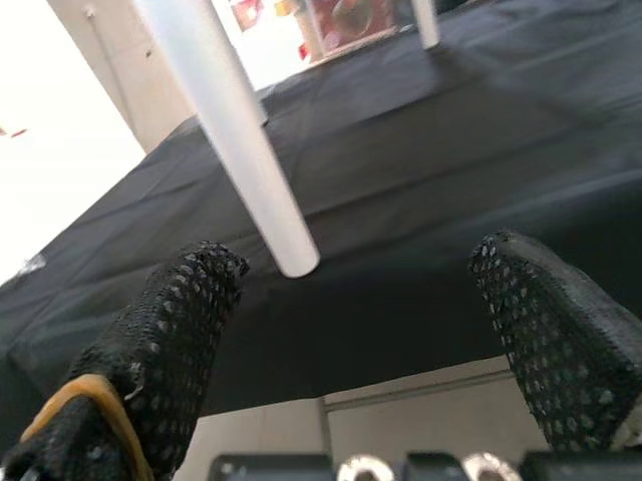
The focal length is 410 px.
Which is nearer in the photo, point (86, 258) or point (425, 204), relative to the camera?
point (425, 204)

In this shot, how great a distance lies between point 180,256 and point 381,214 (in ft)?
0.605

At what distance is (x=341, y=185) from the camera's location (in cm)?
30.8

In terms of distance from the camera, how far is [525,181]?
0.732ft

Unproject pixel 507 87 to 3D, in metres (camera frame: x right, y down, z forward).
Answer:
(0.161, -0.125, 0.347)

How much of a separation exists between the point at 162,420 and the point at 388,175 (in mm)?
251

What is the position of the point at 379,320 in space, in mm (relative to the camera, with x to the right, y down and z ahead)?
(35, 51, 235)

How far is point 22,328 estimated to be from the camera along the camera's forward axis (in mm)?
326

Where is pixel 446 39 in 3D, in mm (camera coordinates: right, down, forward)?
(188, -286, 595)

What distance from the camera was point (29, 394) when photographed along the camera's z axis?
0.320 meters

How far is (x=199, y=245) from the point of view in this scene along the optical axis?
8.9 cm

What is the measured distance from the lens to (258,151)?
0.695ft

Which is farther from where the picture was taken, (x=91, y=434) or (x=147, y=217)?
(x=147, y=217)

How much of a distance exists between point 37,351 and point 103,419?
32.0cm

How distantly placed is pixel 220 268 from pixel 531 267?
0.209ft

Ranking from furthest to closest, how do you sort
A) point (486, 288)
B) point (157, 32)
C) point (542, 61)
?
1. point (542, 61)
2. point (157, 32)
3. point (486, 288)

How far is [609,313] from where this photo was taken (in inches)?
2.50

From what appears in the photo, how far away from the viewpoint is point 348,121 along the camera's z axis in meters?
0.446

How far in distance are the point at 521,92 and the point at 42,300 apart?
0.445 m

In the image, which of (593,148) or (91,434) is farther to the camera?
(593,148)

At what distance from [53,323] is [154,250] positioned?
93 millimetres

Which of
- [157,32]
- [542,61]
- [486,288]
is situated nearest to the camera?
[486,288]

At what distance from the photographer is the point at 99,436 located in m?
0.054
